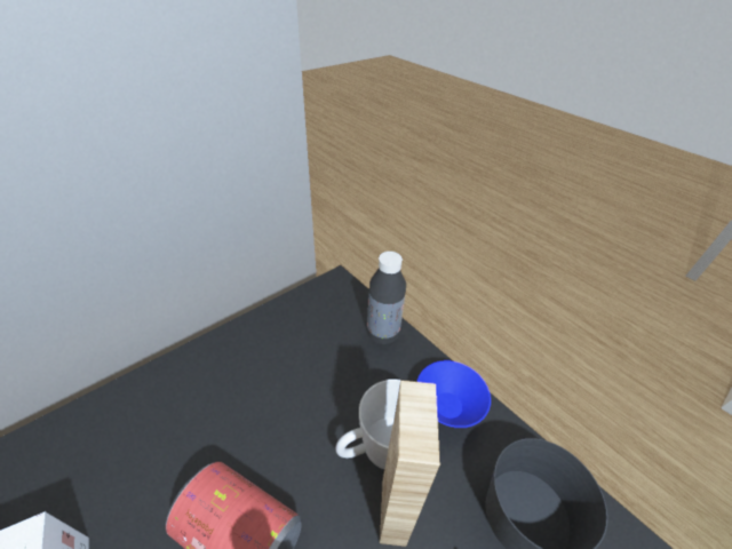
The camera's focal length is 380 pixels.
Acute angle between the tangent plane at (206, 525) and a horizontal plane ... 26°
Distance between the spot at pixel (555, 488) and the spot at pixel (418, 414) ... 0.273 meters
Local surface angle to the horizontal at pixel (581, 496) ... 83°
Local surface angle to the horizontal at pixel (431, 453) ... 1°
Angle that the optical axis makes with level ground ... 43°
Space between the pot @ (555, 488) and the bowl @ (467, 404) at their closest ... 0.049 meters
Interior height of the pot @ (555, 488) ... 0.065 meters
